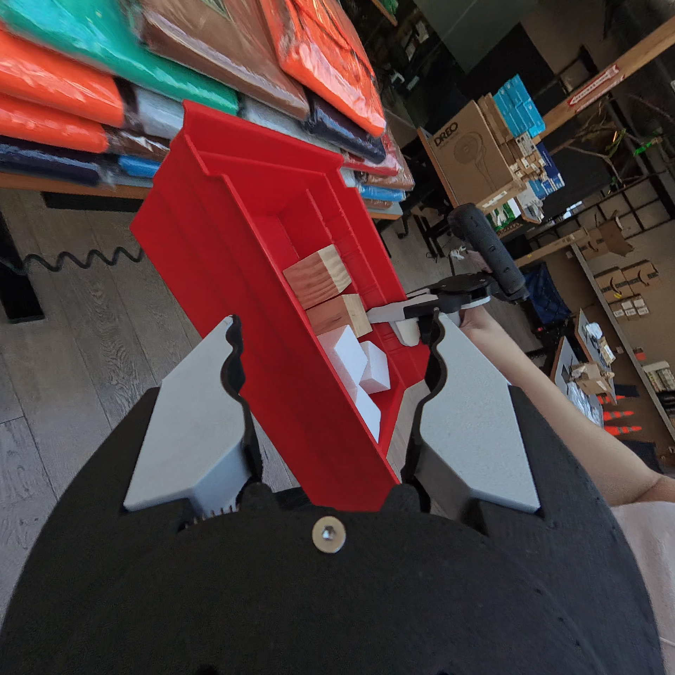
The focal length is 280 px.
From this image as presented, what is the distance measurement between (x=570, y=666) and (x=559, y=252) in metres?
6.488

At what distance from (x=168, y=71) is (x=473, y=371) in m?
0.535

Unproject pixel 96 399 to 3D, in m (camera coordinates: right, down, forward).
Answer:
(-0.787, 0.202, 0.923)

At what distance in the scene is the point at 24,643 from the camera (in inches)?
1.66

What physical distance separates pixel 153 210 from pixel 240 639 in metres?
0.221

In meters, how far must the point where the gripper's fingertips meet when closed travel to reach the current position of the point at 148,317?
1.207

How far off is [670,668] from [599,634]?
298 millimetres

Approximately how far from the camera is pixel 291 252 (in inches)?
13.68

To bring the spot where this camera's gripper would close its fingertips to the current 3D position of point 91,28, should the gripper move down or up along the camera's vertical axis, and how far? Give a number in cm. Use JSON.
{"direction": "up", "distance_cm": 32.6}

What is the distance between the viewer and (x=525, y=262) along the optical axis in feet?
16.034

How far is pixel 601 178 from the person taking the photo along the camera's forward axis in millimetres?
4236

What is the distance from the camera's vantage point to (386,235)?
2.681 m

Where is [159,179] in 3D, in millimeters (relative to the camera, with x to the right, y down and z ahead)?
(-111, -98, 176)

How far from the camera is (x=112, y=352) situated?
3.265 feet

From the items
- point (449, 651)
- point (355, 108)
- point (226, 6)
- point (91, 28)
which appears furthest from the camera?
point (355, 108)

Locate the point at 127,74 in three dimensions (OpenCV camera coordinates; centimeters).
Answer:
(-26.0, -32.6, 35.0)

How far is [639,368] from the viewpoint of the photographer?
4397 mm

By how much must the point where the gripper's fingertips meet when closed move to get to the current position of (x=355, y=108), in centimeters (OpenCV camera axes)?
(3.7, -44.1, 41.0)

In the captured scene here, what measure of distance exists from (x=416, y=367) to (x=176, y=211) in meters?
0.305

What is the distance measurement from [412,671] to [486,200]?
236.9 centimetres

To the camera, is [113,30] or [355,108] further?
[355,108]

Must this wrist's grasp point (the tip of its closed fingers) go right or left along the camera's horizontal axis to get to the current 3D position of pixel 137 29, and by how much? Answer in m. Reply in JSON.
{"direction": "left", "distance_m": 0.223}

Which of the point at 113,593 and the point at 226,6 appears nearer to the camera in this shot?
the point at 113,593

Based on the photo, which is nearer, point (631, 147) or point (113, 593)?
point (113, 593)

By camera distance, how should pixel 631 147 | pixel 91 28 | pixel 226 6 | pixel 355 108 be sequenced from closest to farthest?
pixel 91 28
pixel 226 6
pixel 355 108
pixel 631 147

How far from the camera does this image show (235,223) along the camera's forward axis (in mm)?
159

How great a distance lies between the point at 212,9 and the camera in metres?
0.382
